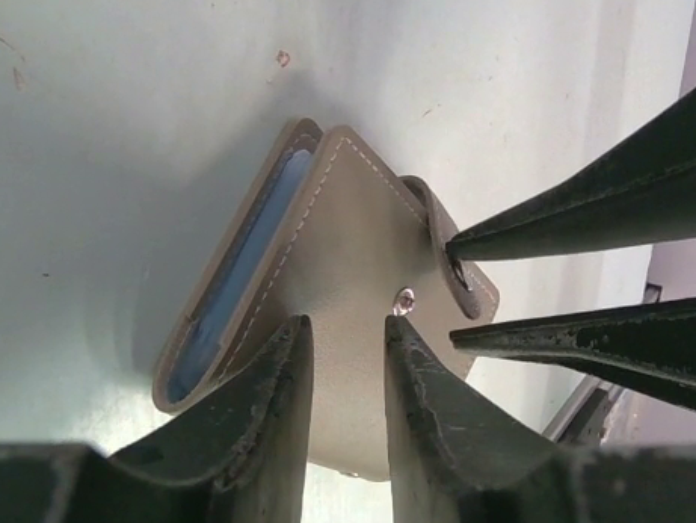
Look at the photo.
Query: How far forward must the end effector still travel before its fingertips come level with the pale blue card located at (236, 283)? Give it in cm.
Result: 0.7 centimeters.
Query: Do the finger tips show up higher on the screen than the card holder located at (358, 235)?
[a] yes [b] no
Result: [b]
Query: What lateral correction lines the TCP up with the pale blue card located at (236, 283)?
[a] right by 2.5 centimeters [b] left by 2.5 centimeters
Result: [b]
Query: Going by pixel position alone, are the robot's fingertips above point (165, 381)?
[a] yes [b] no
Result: [a]
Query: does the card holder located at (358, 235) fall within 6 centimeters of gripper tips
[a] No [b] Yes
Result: [b]
